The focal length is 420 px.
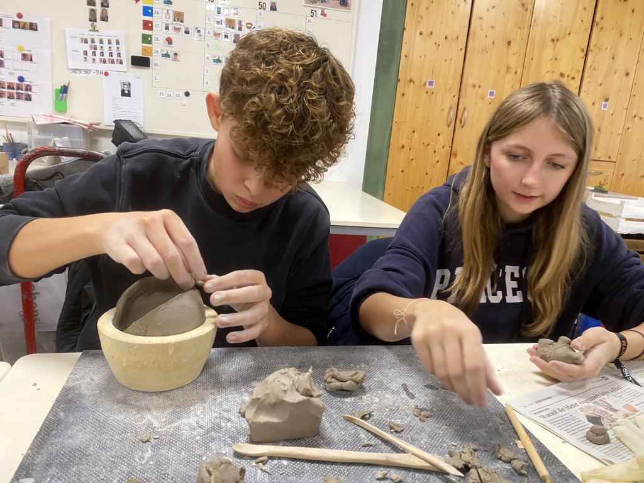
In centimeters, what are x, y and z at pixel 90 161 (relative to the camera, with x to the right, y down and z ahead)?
(-88, -30, 161)

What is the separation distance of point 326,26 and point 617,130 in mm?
3320

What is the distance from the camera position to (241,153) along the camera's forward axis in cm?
86

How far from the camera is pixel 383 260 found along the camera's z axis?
119cm

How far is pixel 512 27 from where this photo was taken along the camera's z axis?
3801 mm

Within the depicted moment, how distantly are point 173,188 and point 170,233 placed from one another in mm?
364

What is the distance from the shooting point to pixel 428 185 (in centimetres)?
398

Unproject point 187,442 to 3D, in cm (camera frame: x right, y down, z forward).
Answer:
(-22, 33, 69)

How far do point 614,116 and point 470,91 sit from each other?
1748mm

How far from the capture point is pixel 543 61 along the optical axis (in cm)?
395

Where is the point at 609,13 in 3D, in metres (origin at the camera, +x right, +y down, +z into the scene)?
(2.72, -2.16, 4.00)

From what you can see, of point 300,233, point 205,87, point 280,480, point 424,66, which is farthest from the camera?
point 424,66

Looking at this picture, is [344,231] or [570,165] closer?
[570,165]

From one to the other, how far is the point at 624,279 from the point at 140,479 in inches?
57.1

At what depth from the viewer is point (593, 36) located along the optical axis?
4.05m

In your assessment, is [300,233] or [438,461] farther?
[300,233]

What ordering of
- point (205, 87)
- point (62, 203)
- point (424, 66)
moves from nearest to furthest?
point (62, 203), point (205, 87), point (424, 66)

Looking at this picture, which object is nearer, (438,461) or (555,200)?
(438,461)

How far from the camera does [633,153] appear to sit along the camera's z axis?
452cm

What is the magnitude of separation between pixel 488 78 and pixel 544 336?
10.2ft

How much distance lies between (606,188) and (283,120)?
4873 mm

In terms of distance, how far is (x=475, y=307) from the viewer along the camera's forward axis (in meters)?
1.33

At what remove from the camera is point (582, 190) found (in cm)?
129
